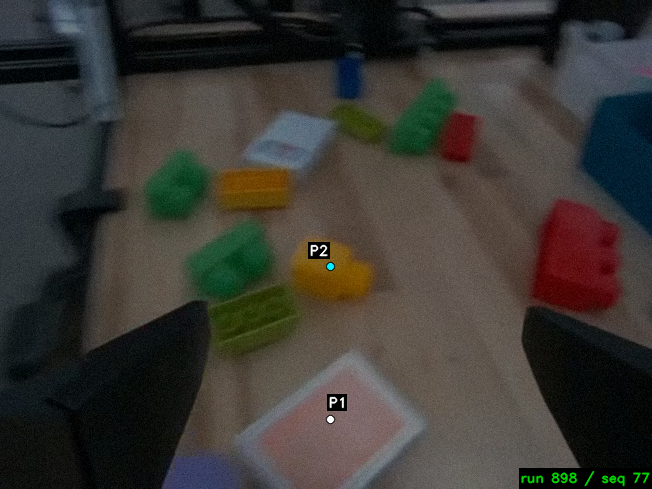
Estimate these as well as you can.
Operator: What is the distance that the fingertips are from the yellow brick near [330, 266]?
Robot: approximately 21.6cm
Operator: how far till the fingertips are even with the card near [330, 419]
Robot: approximately 11.2cm
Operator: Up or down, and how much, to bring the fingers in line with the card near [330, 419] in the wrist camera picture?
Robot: 13.1cm down
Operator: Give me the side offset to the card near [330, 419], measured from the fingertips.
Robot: 1.0cm to the left
